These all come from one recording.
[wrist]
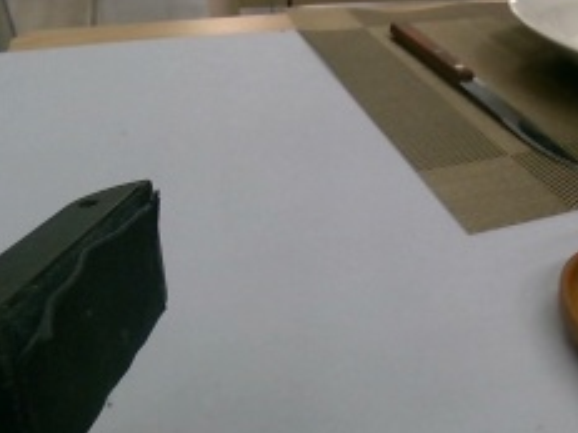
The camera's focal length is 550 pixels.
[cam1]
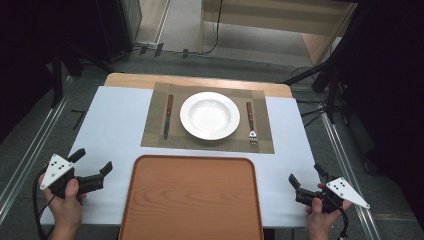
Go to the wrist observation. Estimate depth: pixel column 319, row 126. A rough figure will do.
roughly 30 cm

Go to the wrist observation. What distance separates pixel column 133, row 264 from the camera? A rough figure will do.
roughly 9 cm

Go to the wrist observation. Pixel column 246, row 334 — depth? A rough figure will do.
roughly 19 cm

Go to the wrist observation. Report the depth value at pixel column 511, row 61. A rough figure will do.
roughly 38 cm

